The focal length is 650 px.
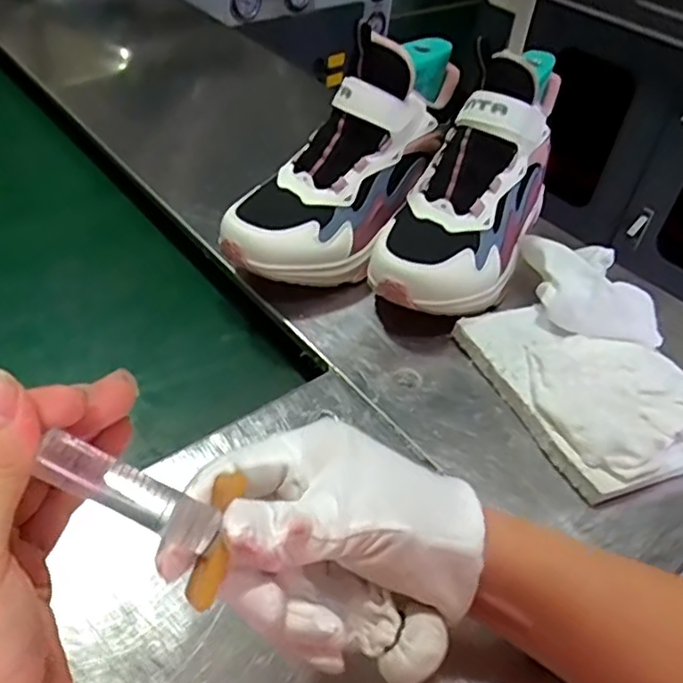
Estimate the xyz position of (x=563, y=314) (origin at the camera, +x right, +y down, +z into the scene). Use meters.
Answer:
(0.160, -0.020, 0.466)

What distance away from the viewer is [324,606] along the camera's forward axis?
0.791 feet

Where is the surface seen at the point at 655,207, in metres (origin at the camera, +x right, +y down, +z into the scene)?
(0.786, -0.336, 1.613)

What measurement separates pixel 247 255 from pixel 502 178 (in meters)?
0.204

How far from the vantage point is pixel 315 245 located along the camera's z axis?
482 millimetres

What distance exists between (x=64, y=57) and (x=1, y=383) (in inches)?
44.54

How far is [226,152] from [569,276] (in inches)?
41.33

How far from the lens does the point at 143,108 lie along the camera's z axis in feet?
4.198

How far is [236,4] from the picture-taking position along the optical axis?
4.447 ft

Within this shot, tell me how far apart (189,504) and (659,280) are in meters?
1.675

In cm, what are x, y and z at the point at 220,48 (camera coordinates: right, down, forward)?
(-23.2, -56.2, 123.7)

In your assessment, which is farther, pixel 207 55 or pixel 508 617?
pixel 207 55

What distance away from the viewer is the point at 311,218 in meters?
0.487

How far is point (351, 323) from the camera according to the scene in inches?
19.32

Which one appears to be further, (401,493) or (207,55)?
(207,55)

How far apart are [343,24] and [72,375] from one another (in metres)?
1.327

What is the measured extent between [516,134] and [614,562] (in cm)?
32.0

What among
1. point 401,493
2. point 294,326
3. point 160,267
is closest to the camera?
point 401,493

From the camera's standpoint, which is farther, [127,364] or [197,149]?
[197,149]

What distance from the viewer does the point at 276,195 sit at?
0.499 metres

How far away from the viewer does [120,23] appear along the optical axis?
3.791 ft

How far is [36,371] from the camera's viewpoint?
0.471 meters

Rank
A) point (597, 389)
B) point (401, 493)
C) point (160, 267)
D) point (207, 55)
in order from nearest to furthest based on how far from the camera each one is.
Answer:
point (401, 493), point (597, 389), point (160, 267), point (207, 55)
